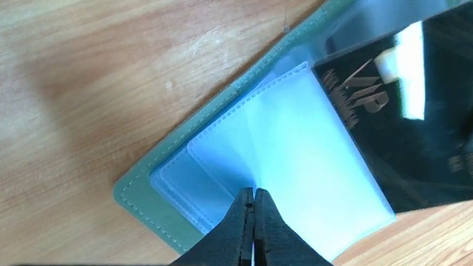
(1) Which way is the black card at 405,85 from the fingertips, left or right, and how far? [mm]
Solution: Just about 54 mm to the right.
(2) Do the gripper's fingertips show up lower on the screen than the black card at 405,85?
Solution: Yes.
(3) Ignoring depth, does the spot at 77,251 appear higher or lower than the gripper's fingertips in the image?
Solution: In the image, the spot at 77,251 appears lower than the gripper's fingertips.
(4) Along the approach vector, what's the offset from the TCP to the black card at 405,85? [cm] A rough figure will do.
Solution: About 2 cm along the axis.
